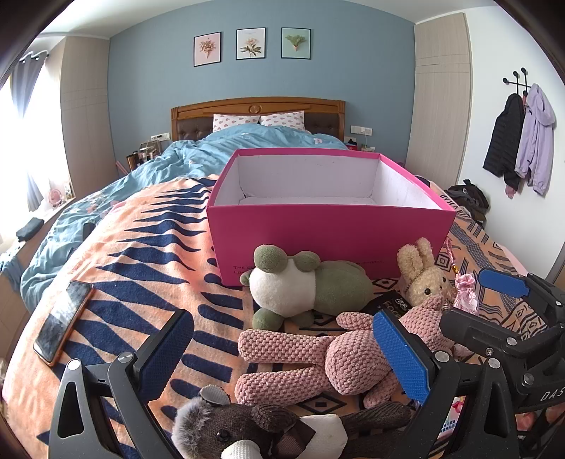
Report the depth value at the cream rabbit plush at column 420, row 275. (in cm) 19
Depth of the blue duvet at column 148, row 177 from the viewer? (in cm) 93
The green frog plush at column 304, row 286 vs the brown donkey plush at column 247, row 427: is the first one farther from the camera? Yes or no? yes
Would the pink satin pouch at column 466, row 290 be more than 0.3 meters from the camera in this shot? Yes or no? no
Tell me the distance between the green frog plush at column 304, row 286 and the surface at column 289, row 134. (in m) 1.63
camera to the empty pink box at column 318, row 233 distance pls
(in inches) 8
